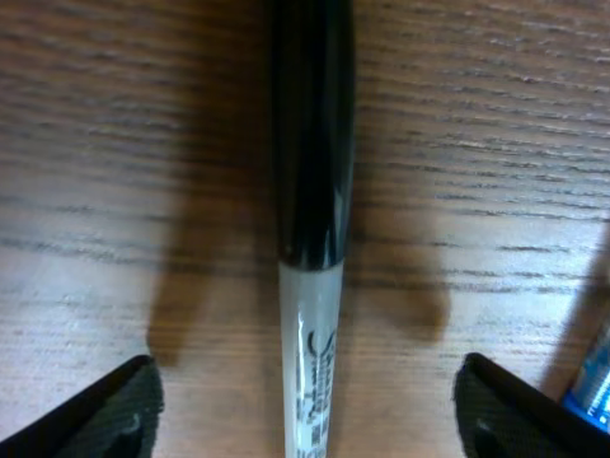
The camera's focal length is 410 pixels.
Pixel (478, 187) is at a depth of 0.081 metres.
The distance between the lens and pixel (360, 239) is 0.086 metres.
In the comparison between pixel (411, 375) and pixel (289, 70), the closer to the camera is pixel (289, 70).
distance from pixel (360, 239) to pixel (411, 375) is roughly 0.045 metres
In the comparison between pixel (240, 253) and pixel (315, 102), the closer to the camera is pixel (315, 102).
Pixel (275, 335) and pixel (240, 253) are 0.024 metres apart.
